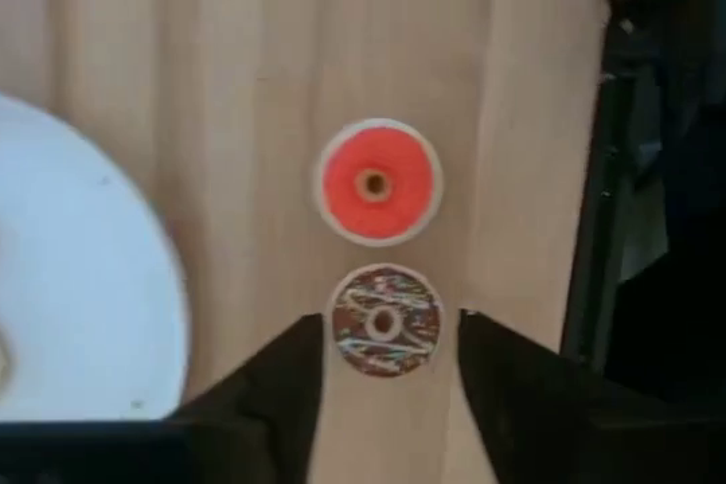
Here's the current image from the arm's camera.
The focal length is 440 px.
Q1. For the white plate near (75, 242) and the black frame rail near (592, 229), which is farther from the gripper's fingertips?
A1. The white plate

Q2. Find the tiny brown sprinkled donut near (383, 323) in the image. Is the black frame rail near (592, 229) to the right or left of it?
A2. Right

Q3. To get to the white plate near (75, 242) in this view, which way must the tiny red donut near (379, 184) slide, left or right?
A3. Left

Q4. Regarding the picture, is the tiny brown sprinkled donut near (383, 323) down or up from the white plate near (75, 242)?
A4. Down

Q5. For reaching the tiny red donut near (379, 184), does the tiny brown sprinkled donut near (383, 323) go up or down in the picture?
A5. Up

Q6. Is 5 centimeters of forward travel enough to carry the fingertips beyond the point where they line up with the tiny red donut near (379, 184)?
A6. No

